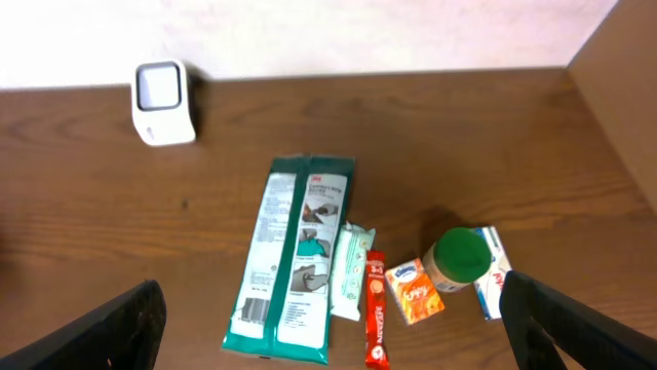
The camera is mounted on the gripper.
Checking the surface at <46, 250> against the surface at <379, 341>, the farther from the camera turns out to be the surface at <46, 250>.
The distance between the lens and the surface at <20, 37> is 21.7 inches.
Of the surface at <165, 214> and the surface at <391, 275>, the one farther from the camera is the surface at <165, 214>.
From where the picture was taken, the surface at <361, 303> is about 18.0 inches away.
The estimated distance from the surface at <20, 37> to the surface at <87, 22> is 4.9 inches.
